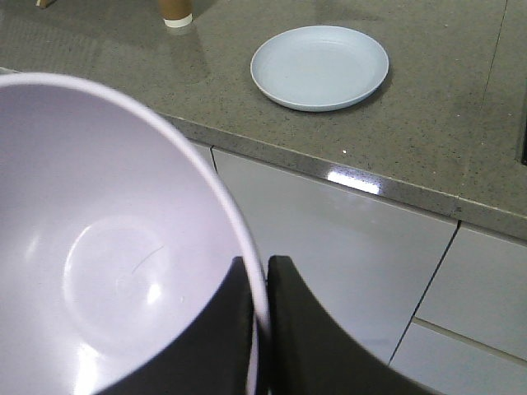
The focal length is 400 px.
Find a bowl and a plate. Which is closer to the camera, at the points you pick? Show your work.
Bowl: at (123, 234), depth: about 16.1 cm
Plate: at (310, 67), depth: about 69.4 cm
Compare the depths: 16.1 < 69.4
Closer to the camera: bowl
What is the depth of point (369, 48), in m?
0.689
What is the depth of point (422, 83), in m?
0.649
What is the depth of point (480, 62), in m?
0.669
